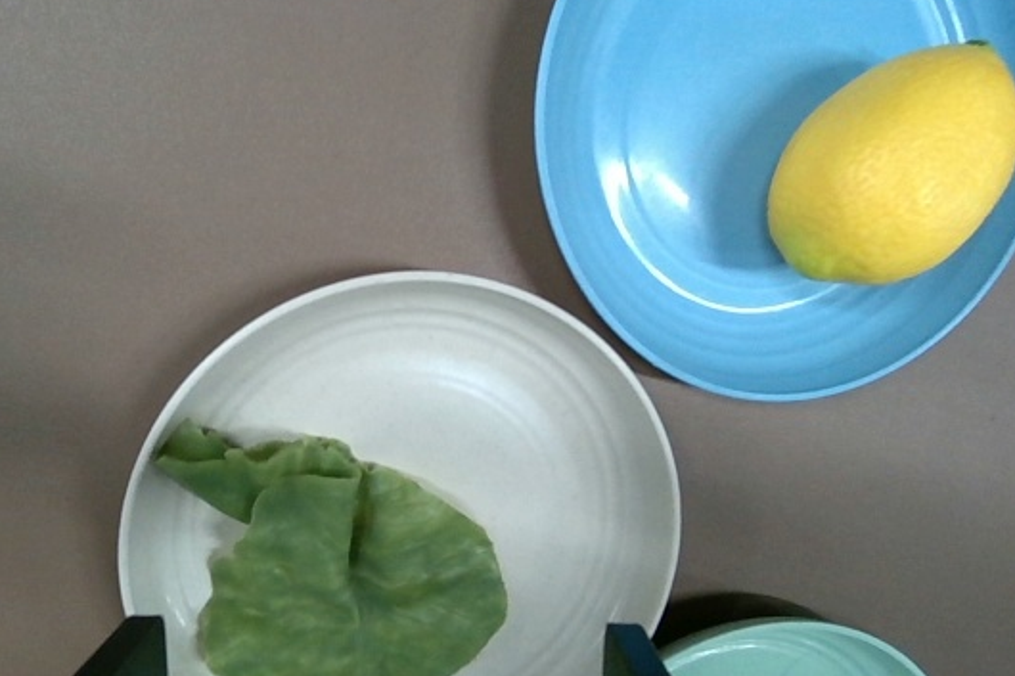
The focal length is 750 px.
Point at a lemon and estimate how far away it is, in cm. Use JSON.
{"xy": [901, 163], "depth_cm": 22.3}
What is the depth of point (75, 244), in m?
0.24
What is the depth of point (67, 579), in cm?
26.5
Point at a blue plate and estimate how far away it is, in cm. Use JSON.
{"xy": [701, 33], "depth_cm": 25.7}
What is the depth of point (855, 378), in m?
0.28
